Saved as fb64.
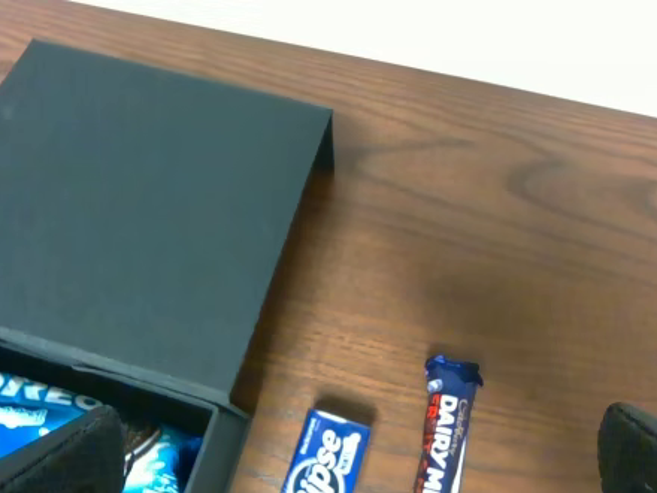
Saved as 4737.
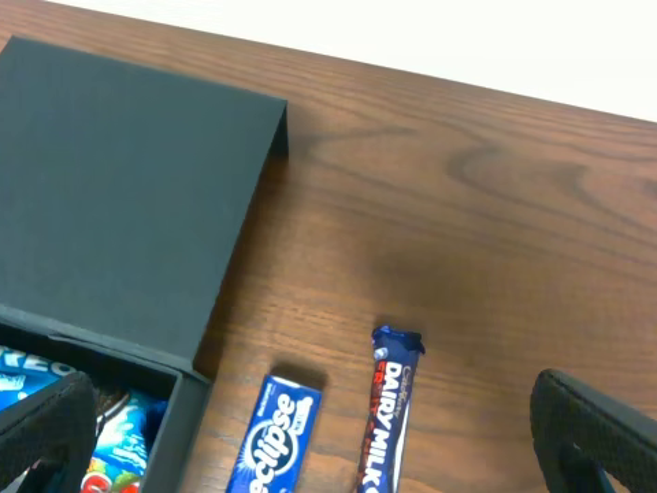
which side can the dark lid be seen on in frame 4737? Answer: left
